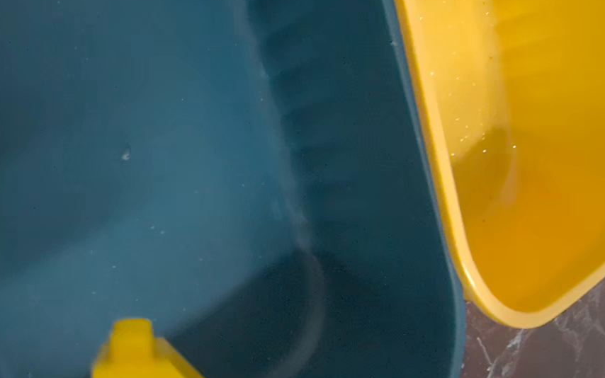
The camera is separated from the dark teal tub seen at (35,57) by 14.8 centimetres.
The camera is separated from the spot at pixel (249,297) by 20.1 centimetres.
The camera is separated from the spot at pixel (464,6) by 29.7 centimetres.
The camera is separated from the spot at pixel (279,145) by 21.0 centimetres.
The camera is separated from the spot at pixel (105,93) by 16.4 centimetres.
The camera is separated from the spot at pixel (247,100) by 20.3 centimetres.
